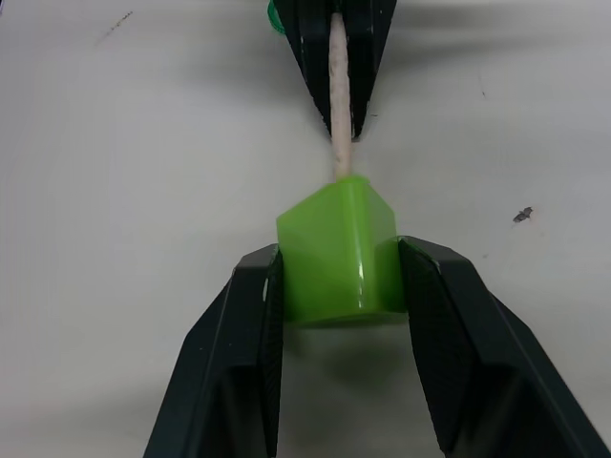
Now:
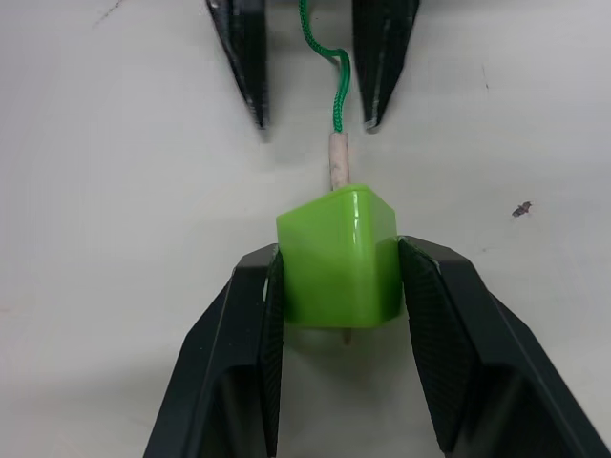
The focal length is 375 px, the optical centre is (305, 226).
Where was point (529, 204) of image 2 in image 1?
[530, 210]
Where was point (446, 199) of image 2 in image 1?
[444, 206]
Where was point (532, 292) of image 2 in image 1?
[536, 299]
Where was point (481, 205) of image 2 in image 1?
[481, 212]
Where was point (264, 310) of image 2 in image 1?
on the gripper
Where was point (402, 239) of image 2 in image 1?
on the gripper
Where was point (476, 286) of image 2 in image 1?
on the gripper
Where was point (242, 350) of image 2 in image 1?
on the gripper
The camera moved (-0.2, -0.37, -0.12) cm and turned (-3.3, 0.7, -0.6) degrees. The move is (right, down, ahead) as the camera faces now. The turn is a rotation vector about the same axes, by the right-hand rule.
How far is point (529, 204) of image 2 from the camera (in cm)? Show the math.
In image 1: (530, 210)
Lens distortion: small
Without the rotation = (530, 210) rotated by (3.3, -0.7, 0.6) degrees = (525, 191)
Parallax in y = 191 - 204 = -13 px
Pixels from centre = 191 - 226 = -35 px
Depth = (focal length · move down - pixels from centre · move ahead) / parallax = (375 · (-0.37) - (-35) · (-0.12)) / (-13) = (-138.75 - 4.2) / (-13) = -142.95 / (-13) = 11.0 cm
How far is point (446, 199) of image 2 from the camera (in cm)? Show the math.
In image 1: (444, 206)
Lens distortion: small
Without the rotation = (444, 206) rotated by (3.3, -0.7, 0.6) degrees = (440, 186)
Parallax in y = 186 - 199 = -13 px
Pixels from centre = 186 - 226 = -40 px
Depth = (focal length · move down - pixels from centre · move ahead) / parallax = (375 · (-0.37) - (-40) · (-0.12)) / (-13) = (-138.75 - 4.8) / (-13) = -143.55 / (-13) = 11.0 cm
